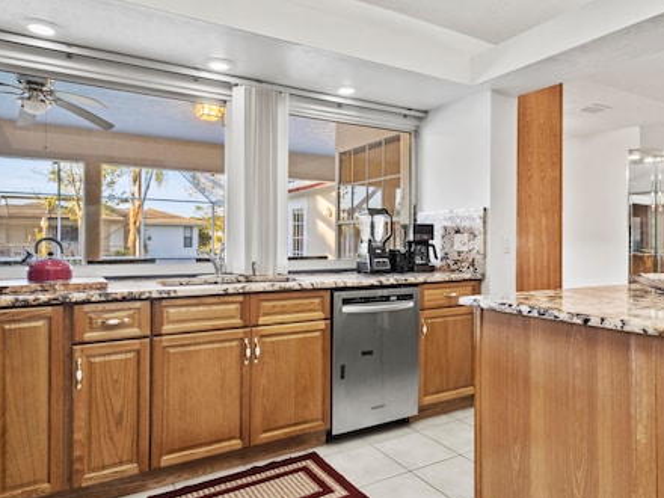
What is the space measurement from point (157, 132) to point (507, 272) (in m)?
2.81

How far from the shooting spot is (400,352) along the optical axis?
2881mm

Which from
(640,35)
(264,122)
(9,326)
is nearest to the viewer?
(9,326)

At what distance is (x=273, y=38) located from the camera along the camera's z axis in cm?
241

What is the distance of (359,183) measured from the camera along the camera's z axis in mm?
4054

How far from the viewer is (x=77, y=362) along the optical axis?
6.61ft

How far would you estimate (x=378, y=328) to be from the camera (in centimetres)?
279

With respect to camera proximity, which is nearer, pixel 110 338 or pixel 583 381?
pixel 583 381

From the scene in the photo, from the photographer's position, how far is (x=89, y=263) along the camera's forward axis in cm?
276

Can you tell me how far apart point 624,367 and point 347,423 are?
1.67 m

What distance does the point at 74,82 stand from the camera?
8.65ft

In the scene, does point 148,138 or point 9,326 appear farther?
point 148,138

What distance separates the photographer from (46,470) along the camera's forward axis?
196 cm

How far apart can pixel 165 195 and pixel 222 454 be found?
1.82 m

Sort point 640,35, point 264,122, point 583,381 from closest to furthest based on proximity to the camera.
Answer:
1. point 583,381
2. point 640,35
3. point 264,122

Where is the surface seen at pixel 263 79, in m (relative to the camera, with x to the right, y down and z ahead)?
(-0.45, -1.10, 3.01)

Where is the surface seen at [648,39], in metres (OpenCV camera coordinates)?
(1.65, -1.09, 2.40)

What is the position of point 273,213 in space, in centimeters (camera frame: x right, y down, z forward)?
(-38, -23, 303)

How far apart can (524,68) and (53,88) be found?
110 inches

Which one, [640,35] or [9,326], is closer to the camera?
[9,326]

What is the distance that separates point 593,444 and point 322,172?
3.22 metres

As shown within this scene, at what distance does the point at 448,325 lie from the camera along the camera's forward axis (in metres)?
3.09

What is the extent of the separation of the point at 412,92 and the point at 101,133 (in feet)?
7.52
